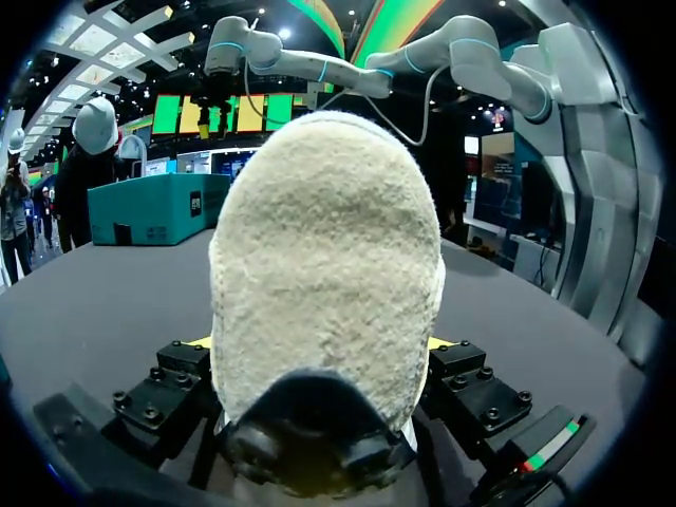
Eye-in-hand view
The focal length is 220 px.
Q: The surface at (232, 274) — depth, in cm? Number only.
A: 5.1
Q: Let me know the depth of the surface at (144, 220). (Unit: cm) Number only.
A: 32.5
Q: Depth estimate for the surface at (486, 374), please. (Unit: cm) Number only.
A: 5.6
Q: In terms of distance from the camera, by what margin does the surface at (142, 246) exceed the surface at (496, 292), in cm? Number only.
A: 10.6
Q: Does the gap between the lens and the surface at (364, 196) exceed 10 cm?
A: no
